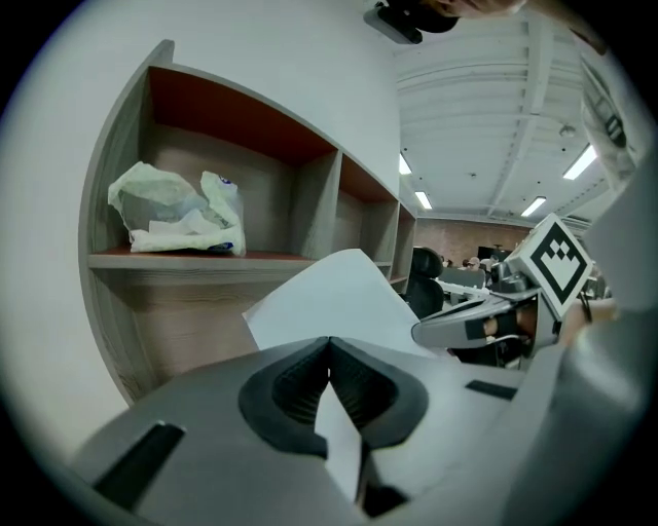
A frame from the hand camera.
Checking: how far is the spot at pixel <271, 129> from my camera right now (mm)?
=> approx. 192 millimeters
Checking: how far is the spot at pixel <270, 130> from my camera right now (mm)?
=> approx. 195 millimeters
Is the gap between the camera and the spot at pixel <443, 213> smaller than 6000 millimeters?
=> yes
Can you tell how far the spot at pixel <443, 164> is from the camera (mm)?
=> approx. 2166 millimeters
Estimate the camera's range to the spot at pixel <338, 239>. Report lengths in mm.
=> approx. 478 millimeters
